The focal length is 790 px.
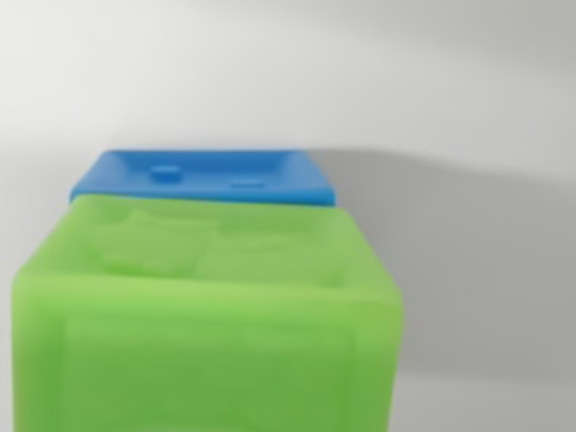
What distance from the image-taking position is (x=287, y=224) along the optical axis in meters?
0.146

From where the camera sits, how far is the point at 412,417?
9.11 inches

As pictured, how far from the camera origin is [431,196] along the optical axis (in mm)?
217

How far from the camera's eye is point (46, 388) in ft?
0.352

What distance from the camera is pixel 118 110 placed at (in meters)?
0.205

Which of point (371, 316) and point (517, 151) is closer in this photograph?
point (371, 316)

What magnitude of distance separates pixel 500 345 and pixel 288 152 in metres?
0.082

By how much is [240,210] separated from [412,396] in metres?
0.103

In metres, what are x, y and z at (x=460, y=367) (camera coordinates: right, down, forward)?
(0.049, 0.043, 0.229)

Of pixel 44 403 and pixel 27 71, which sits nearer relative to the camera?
pixel 44 403

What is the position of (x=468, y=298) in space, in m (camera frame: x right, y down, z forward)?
(0.050, 0.023, 0.224)

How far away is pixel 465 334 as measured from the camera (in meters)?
0.227

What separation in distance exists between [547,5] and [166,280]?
5.57 inches

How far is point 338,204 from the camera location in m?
0.215

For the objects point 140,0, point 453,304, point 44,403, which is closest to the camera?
point 44,403

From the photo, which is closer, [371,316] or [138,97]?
[371,316]

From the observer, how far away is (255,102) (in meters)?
0.207

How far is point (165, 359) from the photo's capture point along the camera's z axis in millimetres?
108

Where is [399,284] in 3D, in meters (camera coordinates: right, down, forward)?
(0.031, 0.019, 0.222)

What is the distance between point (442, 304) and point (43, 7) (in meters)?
0.132

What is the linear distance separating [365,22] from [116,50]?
63 millimetres

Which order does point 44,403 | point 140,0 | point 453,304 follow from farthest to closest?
point 453,304 → point 140,0 → point 44,403

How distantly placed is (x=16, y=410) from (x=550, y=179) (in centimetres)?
15.8
